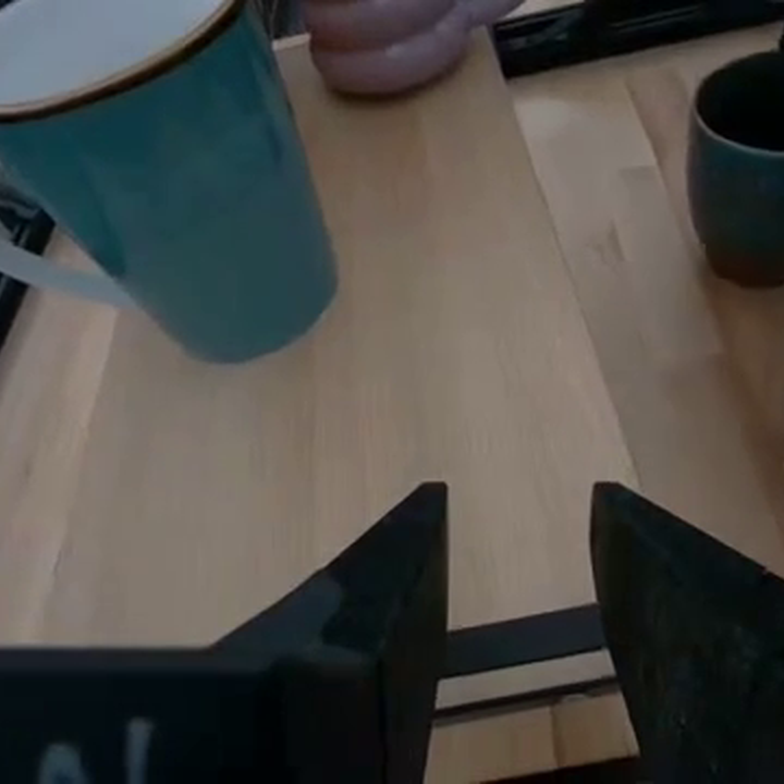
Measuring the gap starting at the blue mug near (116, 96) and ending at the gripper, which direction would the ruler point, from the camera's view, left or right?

right

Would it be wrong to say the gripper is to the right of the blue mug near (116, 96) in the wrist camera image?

no

